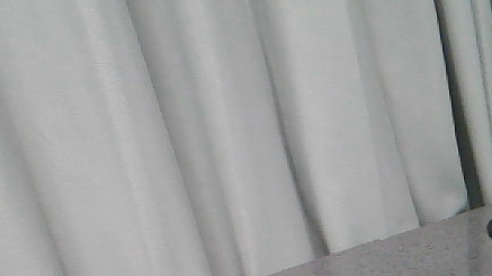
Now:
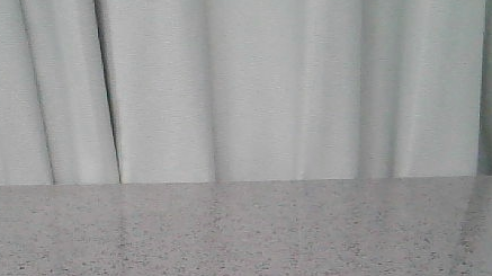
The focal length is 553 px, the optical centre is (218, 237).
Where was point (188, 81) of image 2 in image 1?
[32, 252]
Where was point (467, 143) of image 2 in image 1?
[299, 235]
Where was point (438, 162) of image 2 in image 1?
[280, 258]
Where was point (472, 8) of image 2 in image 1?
[266, 128]
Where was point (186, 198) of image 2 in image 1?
out of view
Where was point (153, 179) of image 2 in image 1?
out of view
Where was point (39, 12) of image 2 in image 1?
out of view
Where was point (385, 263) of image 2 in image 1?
out of view
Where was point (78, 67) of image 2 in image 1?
out of view
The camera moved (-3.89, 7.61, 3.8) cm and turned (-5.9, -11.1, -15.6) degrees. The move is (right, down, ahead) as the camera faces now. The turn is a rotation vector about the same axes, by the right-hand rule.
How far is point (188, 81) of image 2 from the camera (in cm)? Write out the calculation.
Same point in image 1: (32, 252)
Lens distortion: small
With the camera's turn undone = (32, 252) rotated by (5.9, 11.1, 15.6) degrees = (154, 161)
Disparity in y = 161 - 81 = 80 px
Pixels from centre = 161 - 237 = -76 px
Depth = (focal length * move down - pixels from centre * move ahead) / disparity = (553 * 7.61 - (-76) * 3.8) / 80 = (4208.33 - (-288.8)) / 80 = 4497.13 / 80 = 56.2 cm
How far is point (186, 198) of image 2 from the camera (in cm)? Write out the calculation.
Same point in image 1: out of view, so can't triangulate
Depth by eye: about 55.0 cm
